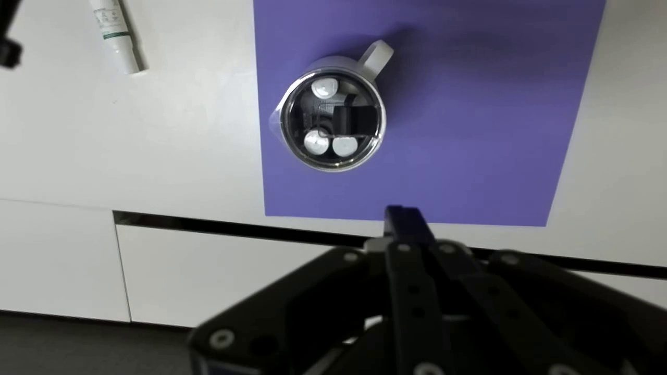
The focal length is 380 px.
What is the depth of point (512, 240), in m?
0.458
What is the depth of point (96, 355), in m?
0.514
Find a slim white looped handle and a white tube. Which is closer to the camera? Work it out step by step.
Slim white looped handle: pixel (376, 58), depth ≈ 30.1 cm
White tube: pixel (116, 38), depth ≈ 36.1 cm
Depths: 30.1 < 36.1
Closer: slim white looped handle
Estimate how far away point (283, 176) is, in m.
0.433
